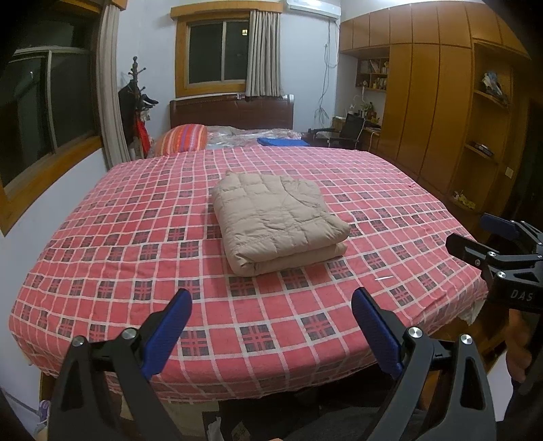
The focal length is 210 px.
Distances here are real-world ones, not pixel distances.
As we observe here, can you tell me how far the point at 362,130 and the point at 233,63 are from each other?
229.3cm

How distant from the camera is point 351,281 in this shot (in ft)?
1.186

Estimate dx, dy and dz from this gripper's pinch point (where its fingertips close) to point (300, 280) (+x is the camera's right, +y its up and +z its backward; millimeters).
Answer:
(54, -54, -230)

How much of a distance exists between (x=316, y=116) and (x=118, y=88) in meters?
3.187

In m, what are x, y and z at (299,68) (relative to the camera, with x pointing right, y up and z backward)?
(0.479, 2.674, -2.641)

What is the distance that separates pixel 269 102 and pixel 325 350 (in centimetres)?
348.4

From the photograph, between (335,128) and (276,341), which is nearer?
(276,341)

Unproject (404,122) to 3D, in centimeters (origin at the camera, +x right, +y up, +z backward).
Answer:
(149.5, 120.8, -174.0)

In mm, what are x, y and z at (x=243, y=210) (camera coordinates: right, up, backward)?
(-50, 37, -384)

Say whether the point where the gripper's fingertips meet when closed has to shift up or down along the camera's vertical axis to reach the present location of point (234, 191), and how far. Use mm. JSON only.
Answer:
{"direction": "up", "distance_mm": 118}

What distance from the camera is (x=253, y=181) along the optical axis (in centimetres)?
47.9

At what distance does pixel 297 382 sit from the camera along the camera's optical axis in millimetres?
268

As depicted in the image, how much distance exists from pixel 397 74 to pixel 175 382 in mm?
2911

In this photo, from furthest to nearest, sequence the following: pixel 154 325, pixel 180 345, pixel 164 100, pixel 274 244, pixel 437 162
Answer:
1. pixel 164 100
2. pixel 437 162
3. pixel 274 244
4. pixel 180 345
5. pixel 154 325

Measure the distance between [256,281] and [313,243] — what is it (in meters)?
0.118

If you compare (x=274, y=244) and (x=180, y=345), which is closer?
(x=180, y=345)

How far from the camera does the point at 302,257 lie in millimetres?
361

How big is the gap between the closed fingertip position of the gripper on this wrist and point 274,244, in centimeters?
20.0

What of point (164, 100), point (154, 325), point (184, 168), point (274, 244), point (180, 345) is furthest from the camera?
point (164, 100)

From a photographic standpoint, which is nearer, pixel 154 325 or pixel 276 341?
pixel 154 325

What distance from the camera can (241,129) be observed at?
10.272ft

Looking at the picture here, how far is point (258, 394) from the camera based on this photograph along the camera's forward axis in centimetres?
27.1

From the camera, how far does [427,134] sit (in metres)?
1.480

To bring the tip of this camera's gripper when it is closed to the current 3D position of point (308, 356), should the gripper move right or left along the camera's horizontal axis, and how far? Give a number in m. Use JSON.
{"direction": "right", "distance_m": 0.054}

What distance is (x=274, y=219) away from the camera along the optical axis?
14.34 inches

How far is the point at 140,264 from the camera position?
0.357m

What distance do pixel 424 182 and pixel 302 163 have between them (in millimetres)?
1676
